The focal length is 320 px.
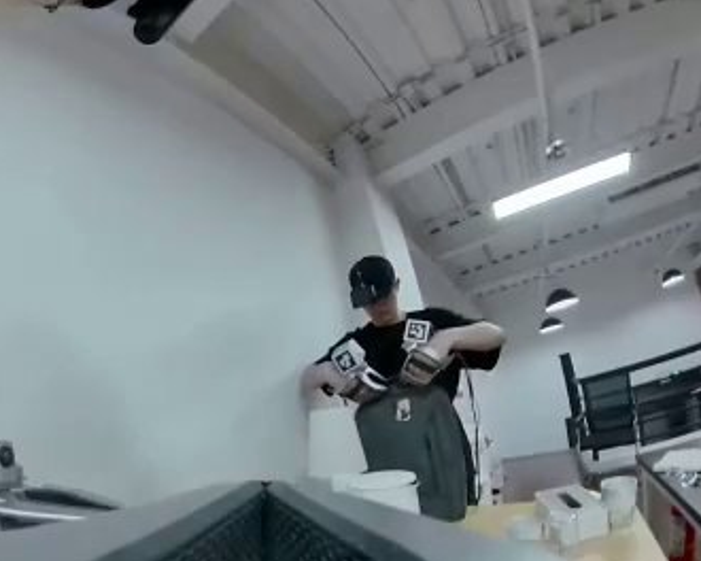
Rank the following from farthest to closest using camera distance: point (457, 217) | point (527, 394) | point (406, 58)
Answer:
1. point (527, 394)
2. point (457, 217)
3. point (406, 58)

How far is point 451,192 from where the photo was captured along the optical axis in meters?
3.433

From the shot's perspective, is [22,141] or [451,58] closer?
[22,141]

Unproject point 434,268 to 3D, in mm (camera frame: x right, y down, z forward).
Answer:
(1090, -160, 4293)

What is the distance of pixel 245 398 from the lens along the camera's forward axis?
0.936 m

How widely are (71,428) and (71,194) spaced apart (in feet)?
2.048

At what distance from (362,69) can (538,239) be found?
406.3 centimetres

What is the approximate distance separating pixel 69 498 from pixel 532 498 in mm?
3661

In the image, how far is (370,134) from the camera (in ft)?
8.114

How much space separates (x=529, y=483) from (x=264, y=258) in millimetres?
3798

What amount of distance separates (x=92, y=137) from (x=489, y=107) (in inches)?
88.21

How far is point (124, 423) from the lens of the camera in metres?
0.574

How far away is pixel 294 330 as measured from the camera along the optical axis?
4.246ft

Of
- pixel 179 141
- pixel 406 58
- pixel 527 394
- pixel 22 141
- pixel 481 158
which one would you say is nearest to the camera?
pixel 22 141

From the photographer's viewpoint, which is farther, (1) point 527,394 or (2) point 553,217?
(1) point 527,394

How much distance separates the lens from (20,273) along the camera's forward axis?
1.581 ft

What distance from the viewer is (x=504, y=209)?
8.701 ft

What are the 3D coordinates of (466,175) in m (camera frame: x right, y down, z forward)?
(1.157, -1.038, 3.219)

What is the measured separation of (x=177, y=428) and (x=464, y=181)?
3381 millimetres

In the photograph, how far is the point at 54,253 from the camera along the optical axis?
569 millimetres

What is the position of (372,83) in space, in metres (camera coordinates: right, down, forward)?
(0.194, -1.306, 2.067)

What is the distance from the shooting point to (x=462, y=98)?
217.0 centimetres

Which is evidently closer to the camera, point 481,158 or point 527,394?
point 481,158
